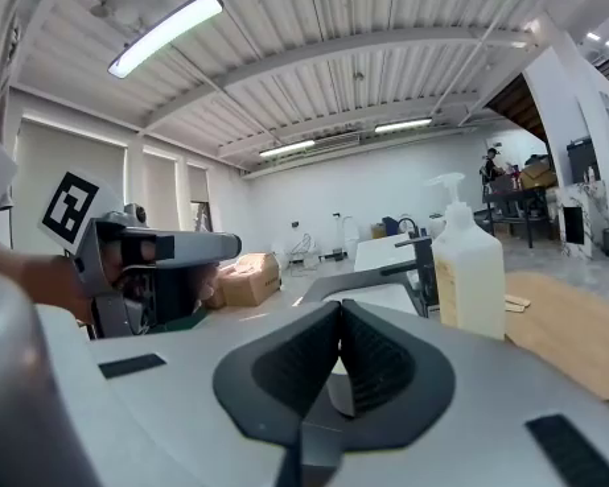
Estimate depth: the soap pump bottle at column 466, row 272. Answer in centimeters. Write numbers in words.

nineteen centimetres

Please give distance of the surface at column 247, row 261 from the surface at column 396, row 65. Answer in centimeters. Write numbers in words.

three hundred seventy-seven centimetres

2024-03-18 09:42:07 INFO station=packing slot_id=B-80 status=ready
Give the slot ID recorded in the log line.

The slot ID in the log line is B-80.

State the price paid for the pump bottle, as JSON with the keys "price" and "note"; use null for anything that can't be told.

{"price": null, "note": "The photo doesn't show what was paid for the bottle."}

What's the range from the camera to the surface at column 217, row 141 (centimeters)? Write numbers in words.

three hundred sixty-three centimetres

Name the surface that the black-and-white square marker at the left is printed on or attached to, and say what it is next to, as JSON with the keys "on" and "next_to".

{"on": "a white panel", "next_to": "a grey and black hand-held device"}

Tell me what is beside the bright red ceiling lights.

The ceiling lights are white, not red.

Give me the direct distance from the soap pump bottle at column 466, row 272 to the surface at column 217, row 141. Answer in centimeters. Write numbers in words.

four hundred forty-five centimetres

